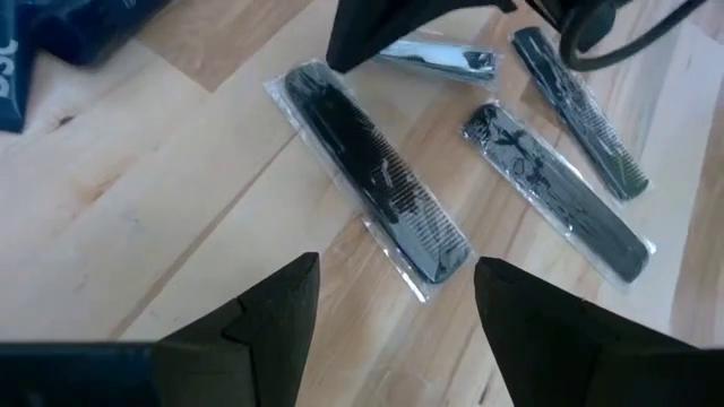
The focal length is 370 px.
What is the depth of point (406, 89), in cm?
20.3
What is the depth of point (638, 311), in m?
0.194
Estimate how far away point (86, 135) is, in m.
0.152
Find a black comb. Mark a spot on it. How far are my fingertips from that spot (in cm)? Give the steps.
Where the fingertips would meet: pixel (397, 267), depth ≈ 10.9 cm
Black comb: pixel (403, 208), depth ≈ 17.9 cm
Ahead = object depth - fingertip depth = 17.9 - 10.9 = 7.0 cm
Right of the fingertips ≈ 0.9 cm
Down from the fingertips ≈ -1.7 cm
Total distance = sqrt(ahead^2 + right^2 + down^2) = sqrt(7.0^2 + 0.9^2 + (-1.7)^2) = 7.3 cm
